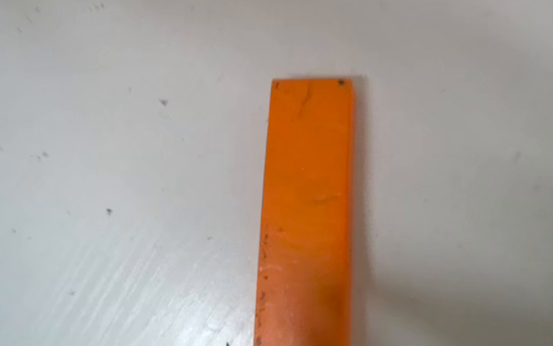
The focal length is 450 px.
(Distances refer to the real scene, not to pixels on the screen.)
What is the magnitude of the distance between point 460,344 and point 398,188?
0.049m

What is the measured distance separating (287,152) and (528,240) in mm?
81

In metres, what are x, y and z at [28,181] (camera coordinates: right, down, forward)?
(-0.097, 0.002, 0.193)

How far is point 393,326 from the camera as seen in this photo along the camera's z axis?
0.482 feet

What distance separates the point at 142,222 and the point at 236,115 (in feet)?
0.167

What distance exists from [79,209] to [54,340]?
0.146 feet

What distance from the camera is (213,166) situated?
0.173 meters

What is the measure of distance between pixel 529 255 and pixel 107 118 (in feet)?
0.530

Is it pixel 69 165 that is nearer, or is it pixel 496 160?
pixel 496 160

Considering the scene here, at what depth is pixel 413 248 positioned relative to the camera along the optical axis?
0.487 feet

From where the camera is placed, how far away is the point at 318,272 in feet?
0.464

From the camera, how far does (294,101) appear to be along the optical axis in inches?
6.03

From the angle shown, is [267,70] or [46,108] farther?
[46,108]

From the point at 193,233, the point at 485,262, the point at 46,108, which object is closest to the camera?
the point at 485,262

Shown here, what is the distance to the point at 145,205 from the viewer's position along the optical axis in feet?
0.584

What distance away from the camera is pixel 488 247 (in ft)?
0.465

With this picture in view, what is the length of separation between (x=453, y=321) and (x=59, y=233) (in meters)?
0.146

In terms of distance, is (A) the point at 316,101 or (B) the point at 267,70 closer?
(A) the point at 316,101

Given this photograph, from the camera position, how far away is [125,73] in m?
0.191

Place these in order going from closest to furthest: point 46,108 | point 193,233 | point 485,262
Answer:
point 485,262
point 193,233
point 46,108

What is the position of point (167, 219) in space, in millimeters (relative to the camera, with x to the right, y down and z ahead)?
(-39, 15, 174)

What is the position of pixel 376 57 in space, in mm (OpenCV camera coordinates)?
(38, -40, 164)

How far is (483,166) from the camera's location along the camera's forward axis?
146 mm
